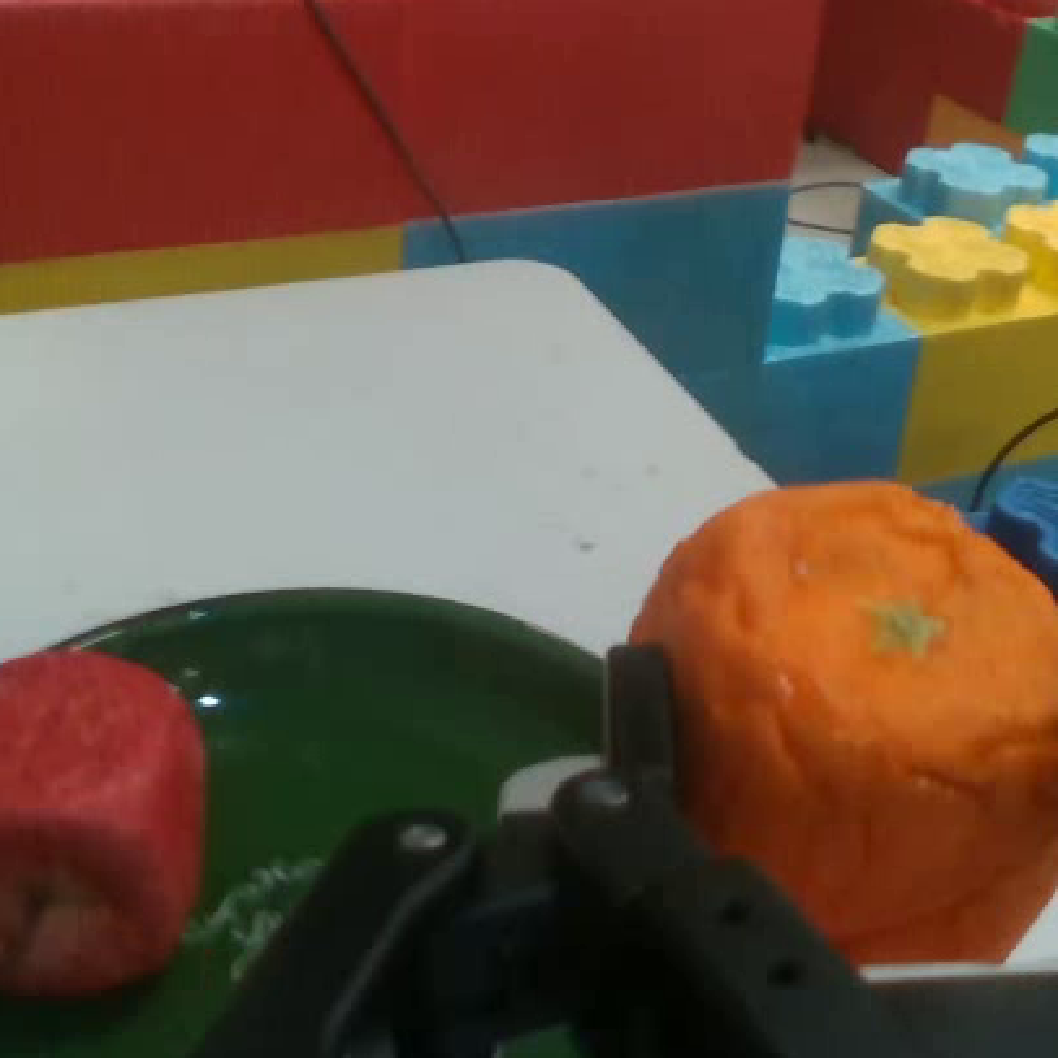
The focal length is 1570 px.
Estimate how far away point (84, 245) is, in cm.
91.8
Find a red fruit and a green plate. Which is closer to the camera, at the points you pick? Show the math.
Red fruit: pixel (45, 822), depth ≈ 34.5 cm
Green plate: pixel (373, 695), depth ≈ 45.7 cm
Depths: 34.5 < 45.7
Closer to the camera: red fruit
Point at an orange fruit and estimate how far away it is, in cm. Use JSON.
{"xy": [869, 705], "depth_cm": 16.3}
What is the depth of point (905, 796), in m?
0.160
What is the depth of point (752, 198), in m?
1.120
